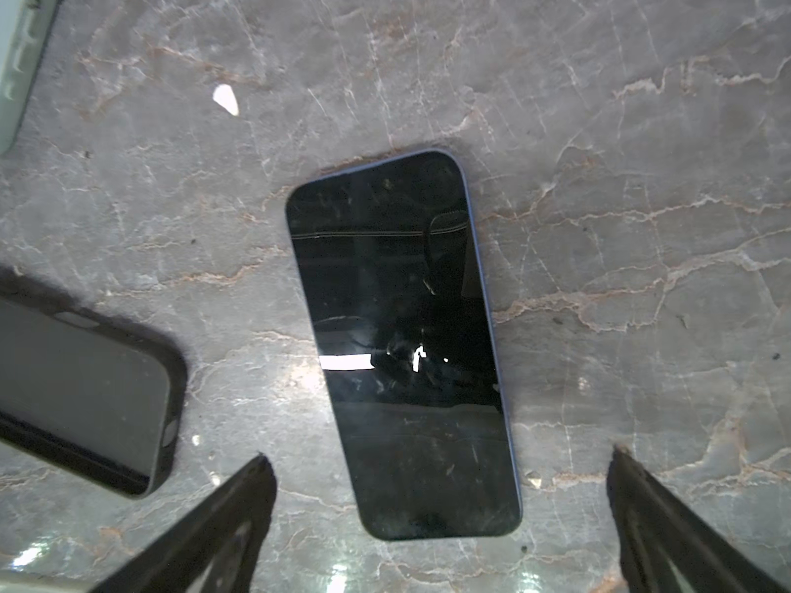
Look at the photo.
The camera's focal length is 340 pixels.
From the end effector fingertips to the blue-edged phone near [403, 349] it is 0.048 meters.
